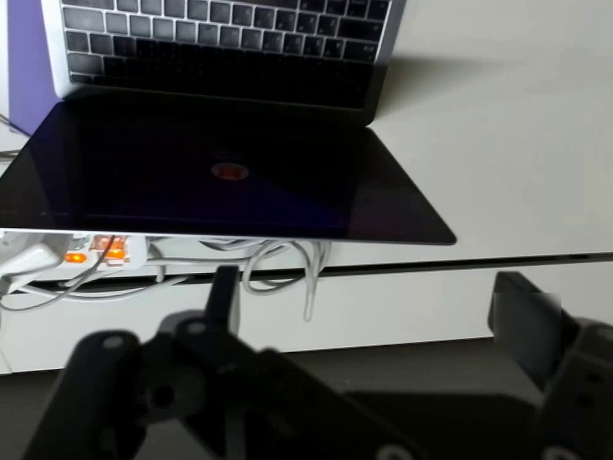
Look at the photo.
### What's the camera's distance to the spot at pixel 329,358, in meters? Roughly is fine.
0.72 meters from the camera.

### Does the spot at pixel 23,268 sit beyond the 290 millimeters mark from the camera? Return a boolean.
True

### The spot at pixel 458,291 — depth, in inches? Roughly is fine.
The camera is 27 inches from the spot at pixel 458,291.

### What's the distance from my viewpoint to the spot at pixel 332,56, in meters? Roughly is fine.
Its depth is about 0.44 meters.

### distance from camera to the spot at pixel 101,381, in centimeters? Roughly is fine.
Roughly 9 centimeters.

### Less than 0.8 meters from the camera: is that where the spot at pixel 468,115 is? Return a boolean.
True

